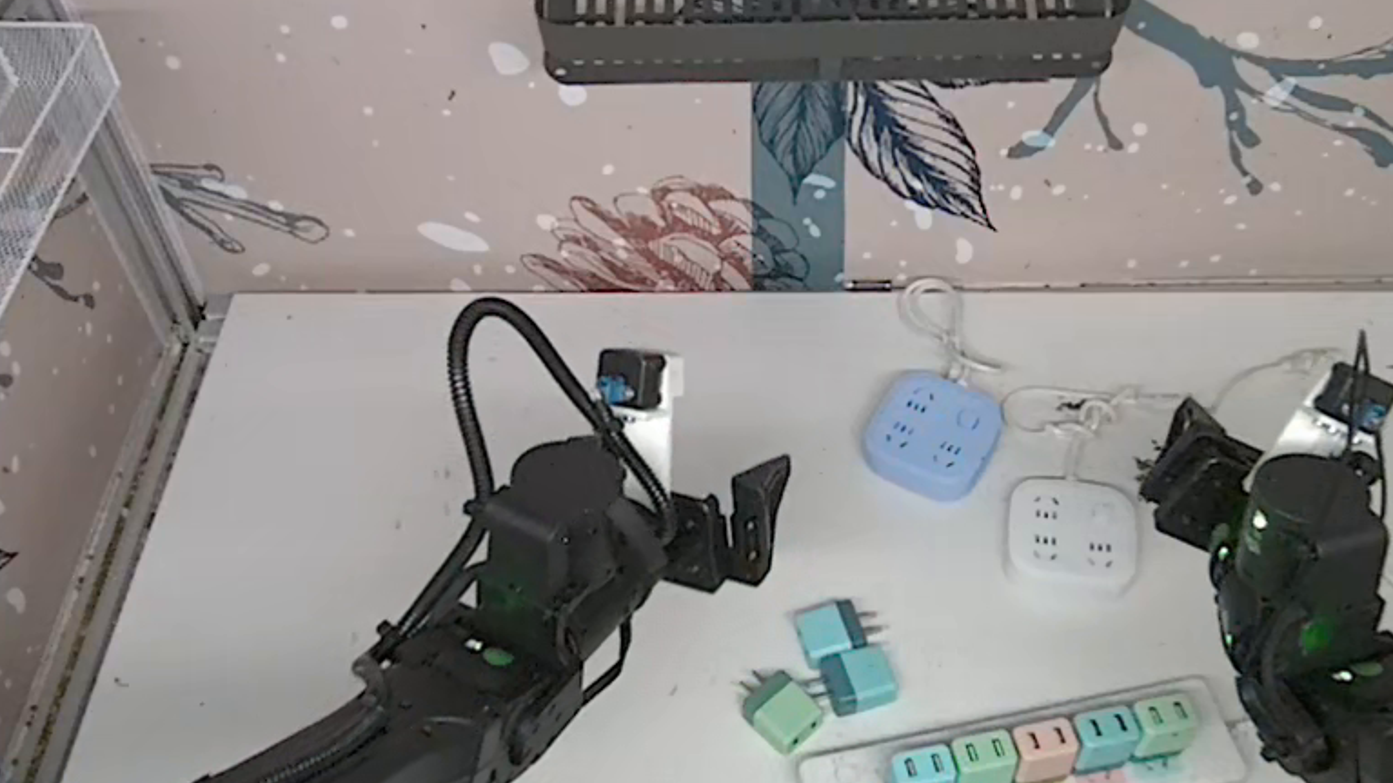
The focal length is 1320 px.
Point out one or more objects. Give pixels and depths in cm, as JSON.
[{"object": "blue square power socket", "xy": [925, 431], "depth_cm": 108.9}, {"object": "blue socket white cable", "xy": [954, 356], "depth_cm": 116.5}]
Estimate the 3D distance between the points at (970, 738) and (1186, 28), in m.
0.60
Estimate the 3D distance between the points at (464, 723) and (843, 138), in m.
0.71
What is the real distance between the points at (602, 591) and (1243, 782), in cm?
51.0
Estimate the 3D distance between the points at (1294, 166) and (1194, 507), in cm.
51.6
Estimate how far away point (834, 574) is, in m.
1.04
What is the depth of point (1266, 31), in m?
1.07
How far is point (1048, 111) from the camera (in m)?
1.14
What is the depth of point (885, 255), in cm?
124.6
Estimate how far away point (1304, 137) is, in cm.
115.3
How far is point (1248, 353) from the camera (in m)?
1.18
